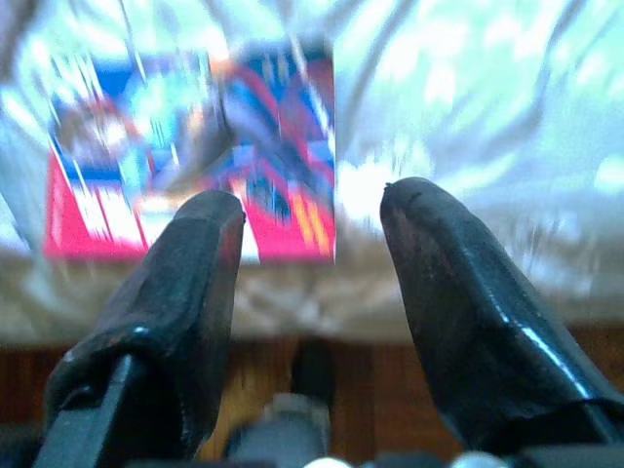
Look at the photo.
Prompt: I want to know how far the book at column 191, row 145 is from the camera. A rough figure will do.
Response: ~28 cm.

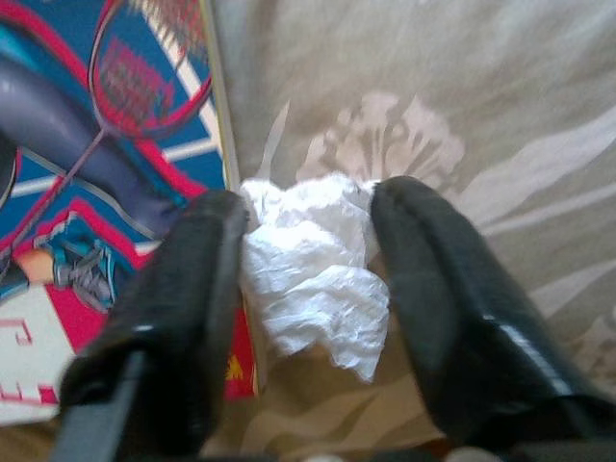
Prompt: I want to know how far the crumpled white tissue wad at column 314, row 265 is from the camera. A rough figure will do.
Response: ~10 cm.

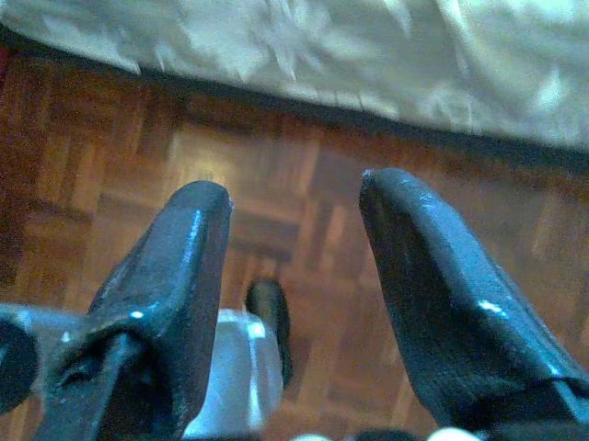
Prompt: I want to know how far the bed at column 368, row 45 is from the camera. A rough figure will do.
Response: ~36 cm.

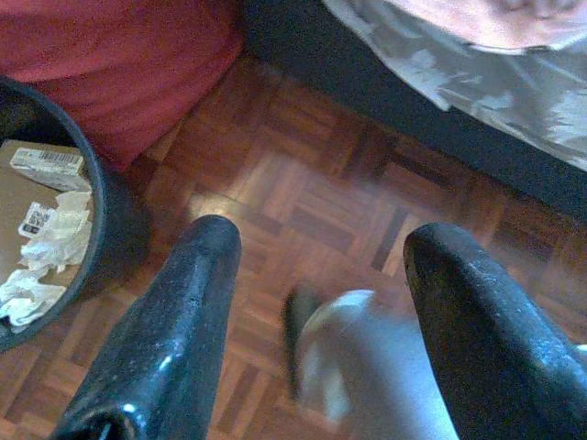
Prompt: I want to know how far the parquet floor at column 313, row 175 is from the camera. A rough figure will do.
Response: ~68 cm.

